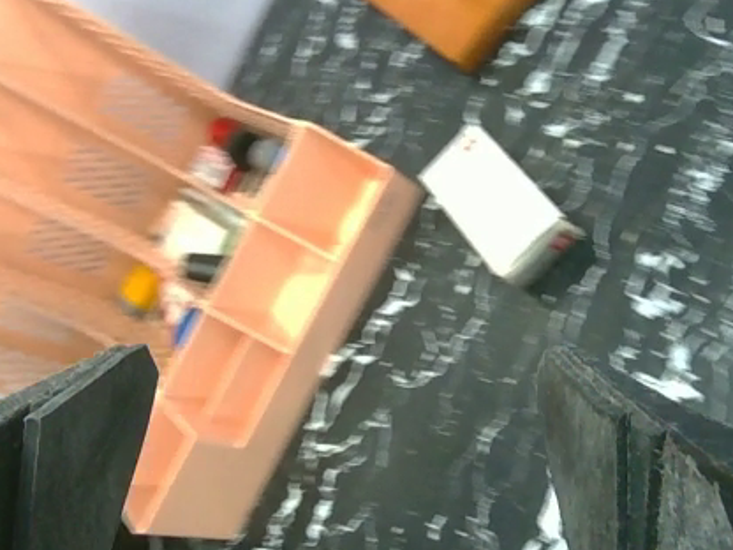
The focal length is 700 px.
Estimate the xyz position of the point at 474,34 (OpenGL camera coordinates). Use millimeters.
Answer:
(86, 190, -547)

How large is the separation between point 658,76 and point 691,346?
7.28 inches

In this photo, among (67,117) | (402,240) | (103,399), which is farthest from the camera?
(67,117)

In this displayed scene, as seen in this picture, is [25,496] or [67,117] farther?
[67,117]

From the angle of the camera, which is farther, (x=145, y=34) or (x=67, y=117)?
(x=145, y=34)

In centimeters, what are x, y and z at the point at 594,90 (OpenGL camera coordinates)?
(15.9, 12.8, -48.0)

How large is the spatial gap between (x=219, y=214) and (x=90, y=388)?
0.53m

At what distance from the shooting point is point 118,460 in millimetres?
129

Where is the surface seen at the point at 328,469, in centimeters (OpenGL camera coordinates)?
(-2.8, -14.6, -51.9)

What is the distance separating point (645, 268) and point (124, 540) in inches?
18.25

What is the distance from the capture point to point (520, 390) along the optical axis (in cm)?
44.0

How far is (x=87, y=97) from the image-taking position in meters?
0.67

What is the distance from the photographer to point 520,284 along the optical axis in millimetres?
453

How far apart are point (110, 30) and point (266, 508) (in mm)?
431

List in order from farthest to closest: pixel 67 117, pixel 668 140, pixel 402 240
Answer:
pixel 67 117
pixel 402 240
pixel 668 140

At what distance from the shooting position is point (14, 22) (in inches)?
23.93

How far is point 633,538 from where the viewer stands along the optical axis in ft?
0.31

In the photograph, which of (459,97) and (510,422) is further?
(459,97)

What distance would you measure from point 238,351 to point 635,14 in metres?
0.39

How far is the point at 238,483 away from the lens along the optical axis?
54.0cm

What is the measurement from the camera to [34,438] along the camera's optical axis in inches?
3.76

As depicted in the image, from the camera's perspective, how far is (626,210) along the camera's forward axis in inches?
17.13

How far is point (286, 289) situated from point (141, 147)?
0.26 m
